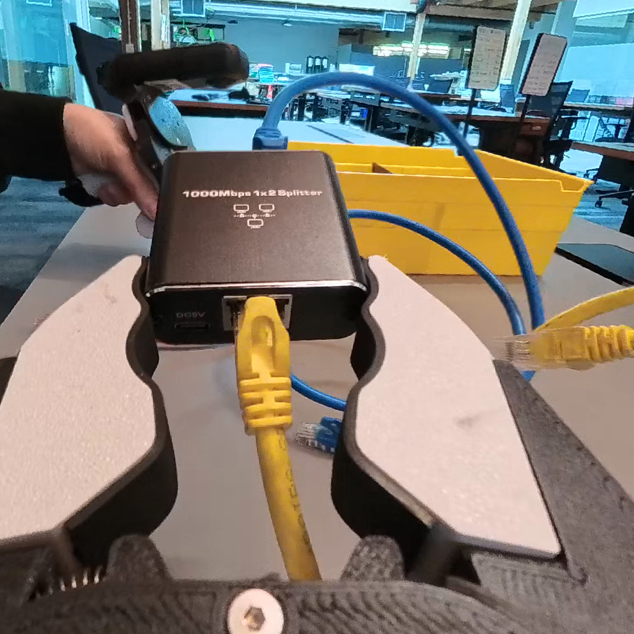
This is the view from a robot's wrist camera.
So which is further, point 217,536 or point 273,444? point 217,536
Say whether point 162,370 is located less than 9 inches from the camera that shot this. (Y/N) N
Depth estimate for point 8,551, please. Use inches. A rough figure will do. 2
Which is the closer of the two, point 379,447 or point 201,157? point 379,447
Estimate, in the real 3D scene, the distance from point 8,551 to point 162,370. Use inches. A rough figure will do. 10
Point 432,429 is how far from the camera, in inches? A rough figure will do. 3
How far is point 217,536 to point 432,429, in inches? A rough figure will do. 6
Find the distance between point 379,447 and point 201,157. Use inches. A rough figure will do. 4
